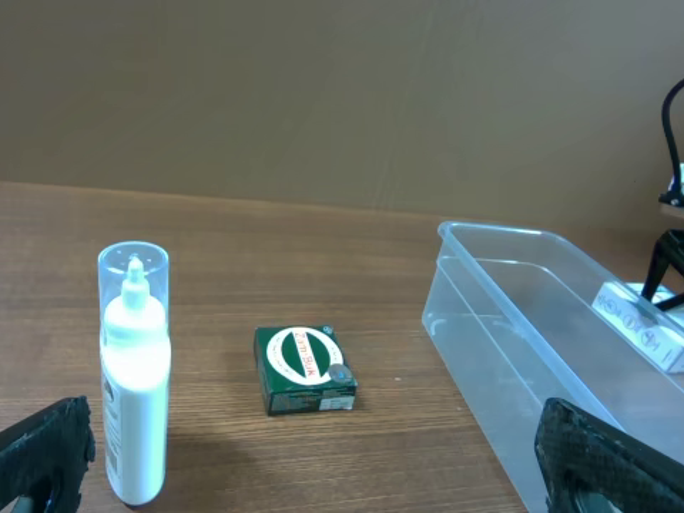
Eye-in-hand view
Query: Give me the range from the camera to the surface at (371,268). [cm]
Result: About 51.4 cm.
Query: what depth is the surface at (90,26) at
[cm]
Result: About 46.8 cm.
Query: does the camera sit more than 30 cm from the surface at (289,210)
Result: Yes.
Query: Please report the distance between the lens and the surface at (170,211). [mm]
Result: About 540 mm.
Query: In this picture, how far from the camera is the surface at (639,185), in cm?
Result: About 74.6 cm.
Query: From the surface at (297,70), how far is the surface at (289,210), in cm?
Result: About 17.2 cm.
